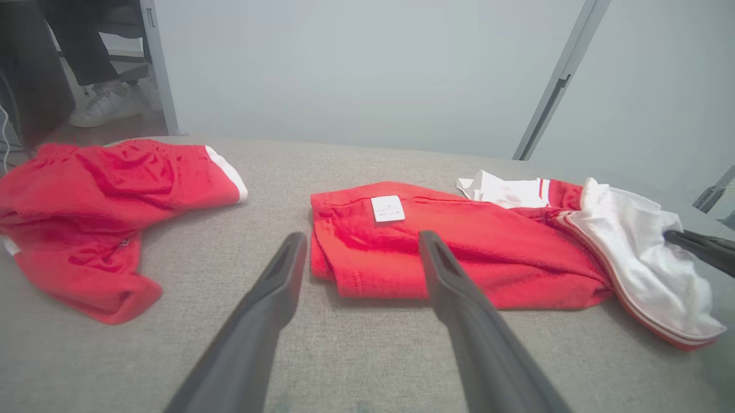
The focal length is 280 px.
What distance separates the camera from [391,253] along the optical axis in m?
0.236

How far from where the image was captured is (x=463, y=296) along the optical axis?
0.239 ft

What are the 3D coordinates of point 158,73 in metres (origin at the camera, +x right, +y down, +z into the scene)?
(-0.464, -0.325, 0.604)

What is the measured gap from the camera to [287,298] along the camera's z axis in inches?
3.19

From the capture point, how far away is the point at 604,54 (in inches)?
27.76

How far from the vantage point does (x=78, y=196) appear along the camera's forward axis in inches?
7.01

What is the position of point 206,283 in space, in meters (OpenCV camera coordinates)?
(-0.117, 0.046, 0.203)

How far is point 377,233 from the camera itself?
237 millimetres

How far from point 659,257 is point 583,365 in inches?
4.63

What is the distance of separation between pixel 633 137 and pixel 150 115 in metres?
1.998

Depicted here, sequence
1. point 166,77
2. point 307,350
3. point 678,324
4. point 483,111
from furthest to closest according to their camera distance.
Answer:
1. point 483,111
2. point 166,77
3. point 678,324
4. point 307,350

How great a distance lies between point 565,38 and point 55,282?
0.977 meters

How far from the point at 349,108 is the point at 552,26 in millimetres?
524

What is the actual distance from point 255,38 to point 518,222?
2.082 feet

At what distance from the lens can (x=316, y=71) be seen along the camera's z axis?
0.645m

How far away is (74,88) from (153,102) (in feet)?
1.004

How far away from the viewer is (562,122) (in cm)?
81.0

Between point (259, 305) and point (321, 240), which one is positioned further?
point (321, 240)

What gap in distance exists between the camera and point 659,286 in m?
0.217

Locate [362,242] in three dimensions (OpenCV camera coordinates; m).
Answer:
(-0.005, 0.020, 0.240)

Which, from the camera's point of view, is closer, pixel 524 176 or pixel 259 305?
pixel 259 305

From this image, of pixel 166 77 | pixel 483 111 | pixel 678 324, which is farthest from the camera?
pixel 483 111
